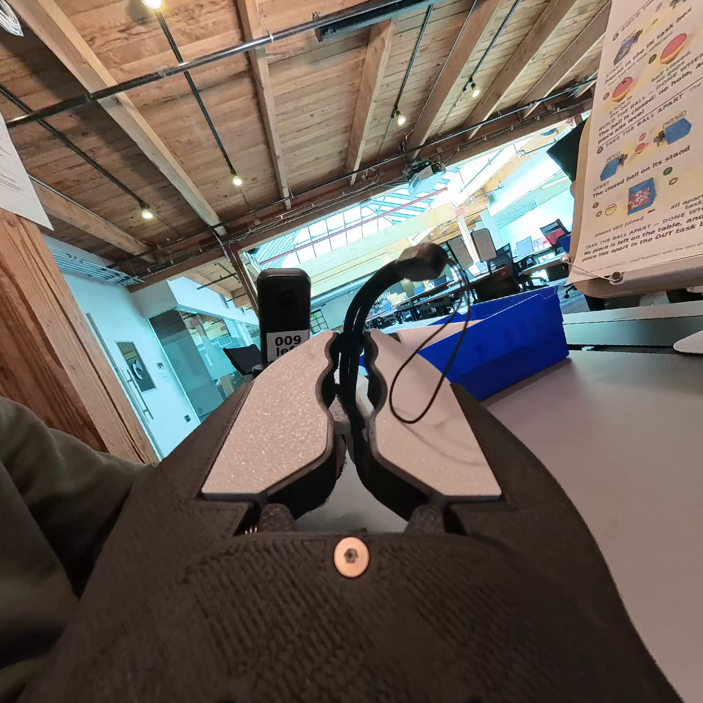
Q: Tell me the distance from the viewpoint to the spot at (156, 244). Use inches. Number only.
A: 195.1
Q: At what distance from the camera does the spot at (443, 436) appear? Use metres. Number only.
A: 0.077
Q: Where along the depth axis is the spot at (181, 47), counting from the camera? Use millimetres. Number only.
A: 2387
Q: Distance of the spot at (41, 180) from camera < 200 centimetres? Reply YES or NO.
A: NO.
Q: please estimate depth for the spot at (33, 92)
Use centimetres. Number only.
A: 224.4
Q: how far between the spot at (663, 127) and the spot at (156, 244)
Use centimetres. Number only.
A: 610.2
